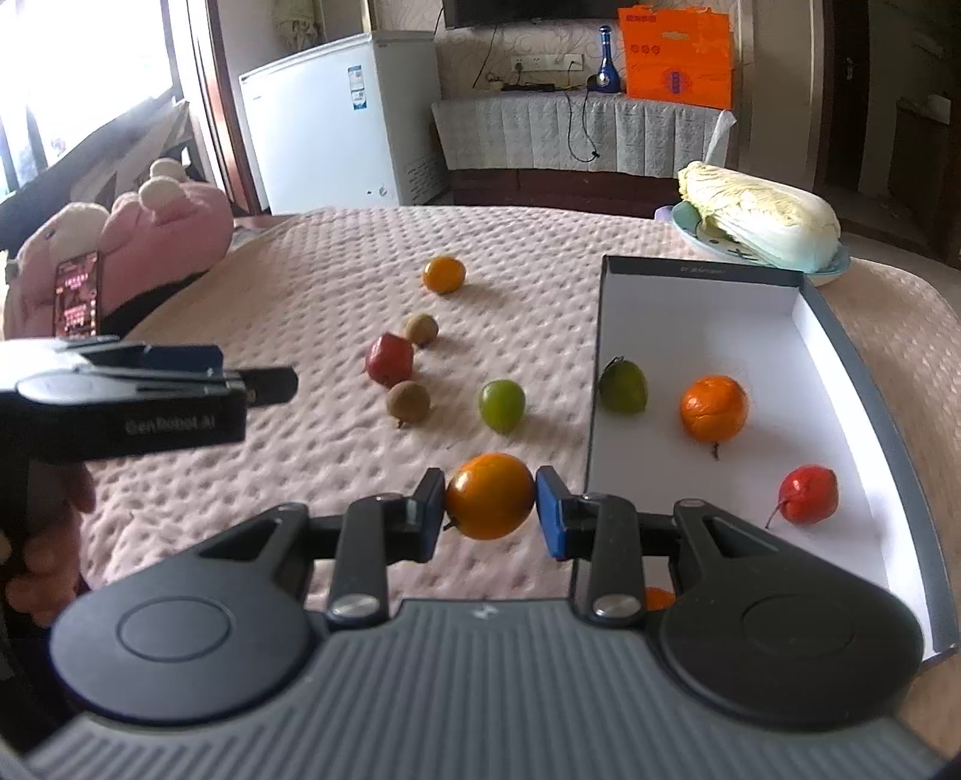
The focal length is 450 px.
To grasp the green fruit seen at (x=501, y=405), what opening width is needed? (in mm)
~27 mm
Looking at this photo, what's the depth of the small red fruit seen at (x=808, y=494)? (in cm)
~16.3 cm
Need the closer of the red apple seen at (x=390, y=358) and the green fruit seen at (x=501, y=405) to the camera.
the green fruit
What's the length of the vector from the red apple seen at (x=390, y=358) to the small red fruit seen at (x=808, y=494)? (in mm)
~256 mm
